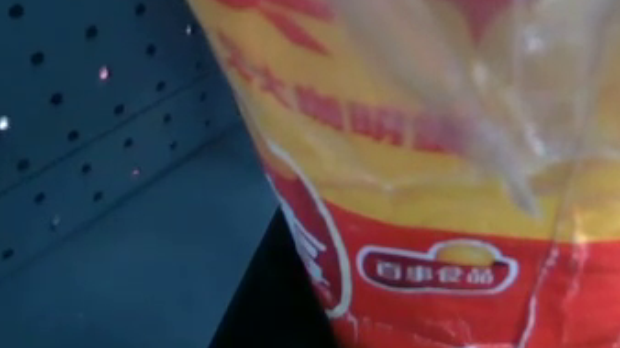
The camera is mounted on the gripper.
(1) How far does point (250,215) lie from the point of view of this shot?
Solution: ~15.5 in
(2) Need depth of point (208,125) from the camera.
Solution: ~15.7 in
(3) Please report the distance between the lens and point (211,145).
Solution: ~16.1 in
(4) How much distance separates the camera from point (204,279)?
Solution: ~14.7 in
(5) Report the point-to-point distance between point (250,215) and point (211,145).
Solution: ~2.2 in
